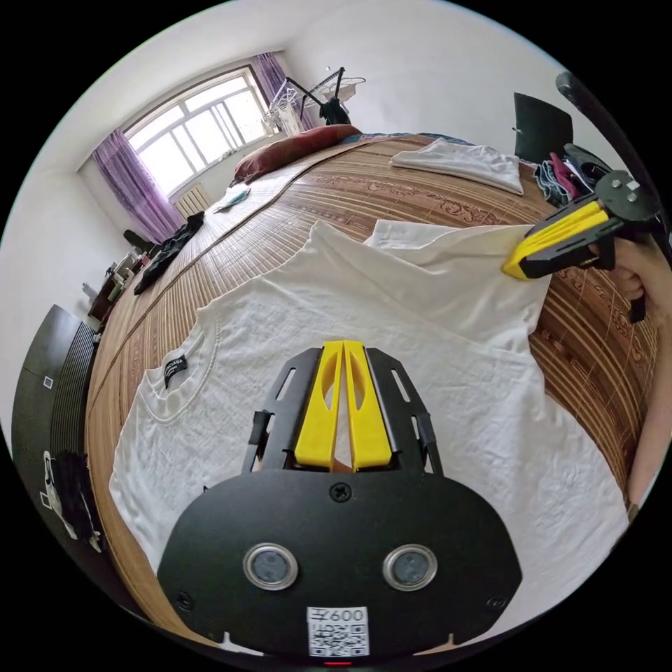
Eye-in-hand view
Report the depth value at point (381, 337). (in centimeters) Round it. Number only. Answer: 23
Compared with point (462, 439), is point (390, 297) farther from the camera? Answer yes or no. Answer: Yes
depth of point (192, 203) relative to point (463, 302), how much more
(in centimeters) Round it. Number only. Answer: 248
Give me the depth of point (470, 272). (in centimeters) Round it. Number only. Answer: 22
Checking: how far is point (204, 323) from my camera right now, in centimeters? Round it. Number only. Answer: 34
